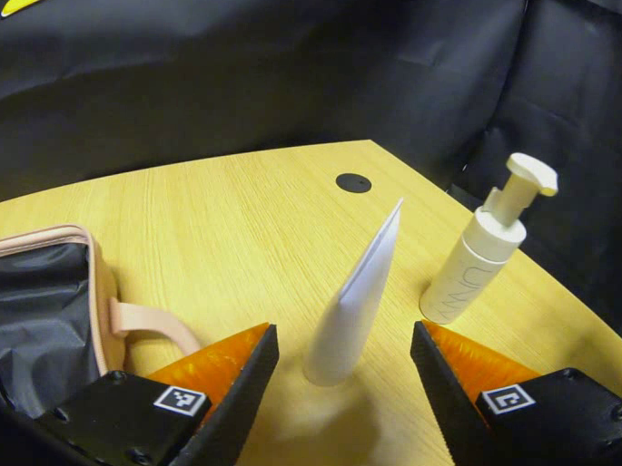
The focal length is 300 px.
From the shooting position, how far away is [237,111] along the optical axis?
0.40 m

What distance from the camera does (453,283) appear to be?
0.21 metres

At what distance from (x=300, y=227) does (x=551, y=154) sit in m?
0.66

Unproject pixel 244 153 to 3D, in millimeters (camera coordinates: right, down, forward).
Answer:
(-112, -145, 454)

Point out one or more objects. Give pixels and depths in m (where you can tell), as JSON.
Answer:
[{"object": "pale wooden desk", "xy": [226, 231], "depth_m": 0.315}, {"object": "white squeeze tube", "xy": [356, 299]}, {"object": "open pink suitcase", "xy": [22, 303]}, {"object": "white pump bottle", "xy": [488, 246], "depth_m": 0.173}]

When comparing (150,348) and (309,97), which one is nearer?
(150,348)

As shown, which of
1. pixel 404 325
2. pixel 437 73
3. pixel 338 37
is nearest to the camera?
pixel 404 325

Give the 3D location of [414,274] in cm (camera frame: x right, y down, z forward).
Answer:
(10.9, 5.2, 29.3)

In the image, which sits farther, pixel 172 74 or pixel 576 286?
pixel 576 286

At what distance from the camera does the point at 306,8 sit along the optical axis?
0.30 meters

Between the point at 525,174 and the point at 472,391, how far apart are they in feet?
0.47

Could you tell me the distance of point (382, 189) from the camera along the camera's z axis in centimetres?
41.4

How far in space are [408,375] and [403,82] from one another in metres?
0.54

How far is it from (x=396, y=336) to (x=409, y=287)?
0.07 metres

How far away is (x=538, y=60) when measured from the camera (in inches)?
16.19

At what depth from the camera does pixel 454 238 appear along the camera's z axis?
1.126 feet

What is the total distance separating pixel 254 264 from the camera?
0.29 m

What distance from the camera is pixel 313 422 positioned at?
6.69 inches
